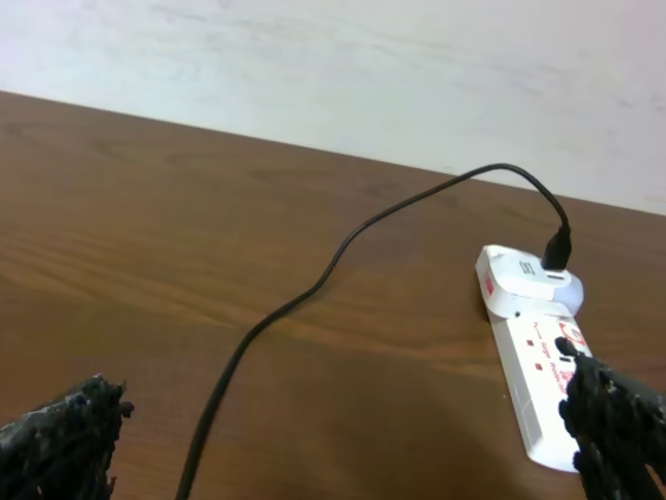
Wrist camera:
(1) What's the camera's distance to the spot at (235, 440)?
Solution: 0.256 meters
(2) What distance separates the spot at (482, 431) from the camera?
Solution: 0.286 meters
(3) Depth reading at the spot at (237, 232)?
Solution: 0.426 meters
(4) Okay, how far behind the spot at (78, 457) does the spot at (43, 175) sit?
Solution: 0.374 meters
